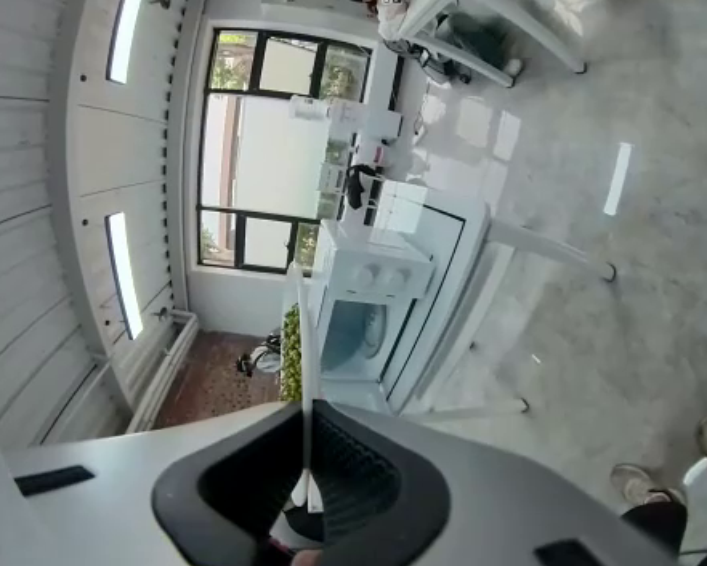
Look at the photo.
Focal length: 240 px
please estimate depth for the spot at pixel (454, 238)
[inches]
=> Roughly 21.2 inches from the viewpoint.
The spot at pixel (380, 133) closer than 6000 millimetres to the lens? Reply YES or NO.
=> YES
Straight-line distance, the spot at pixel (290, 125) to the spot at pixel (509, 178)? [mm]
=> Close to 2901 millimetres.
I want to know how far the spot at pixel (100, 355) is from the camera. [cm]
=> Estimated at 146.6 centimetres.
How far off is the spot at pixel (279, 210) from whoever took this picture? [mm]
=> Roughly 3456 millimetres.
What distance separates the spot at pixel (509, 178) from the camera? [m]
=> It's 1.284 metres away.
